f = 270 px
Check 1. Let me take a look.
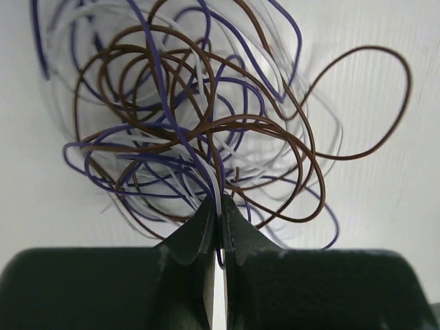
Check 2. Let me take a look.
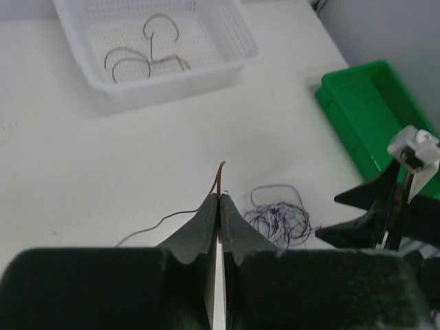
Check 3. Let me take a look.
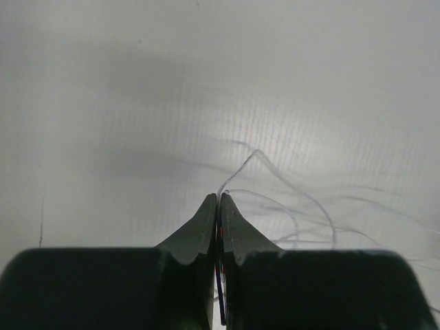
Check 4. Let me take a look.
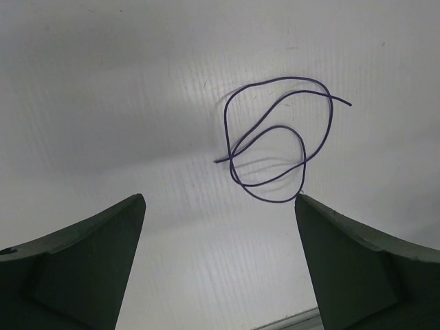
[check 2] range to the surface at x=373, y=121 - 28 inches
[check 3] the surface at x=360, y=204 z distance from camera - 9 inches
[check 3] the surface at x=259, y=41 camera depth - 8 inches
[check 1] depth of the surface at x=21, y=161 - 6 inches
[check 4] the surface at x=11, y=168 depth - 8 inches
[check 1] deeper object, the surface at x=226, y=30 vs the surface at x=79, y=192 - The surface at x=79, y=192
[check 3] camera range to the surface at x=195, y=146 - 8 inches
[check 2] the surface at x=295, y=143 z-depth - 24 inches
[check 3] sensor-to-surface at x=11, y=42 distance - 8 inches
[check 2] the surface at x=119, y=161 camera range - 20 inches
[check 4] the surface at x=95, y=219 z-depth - 4 inches
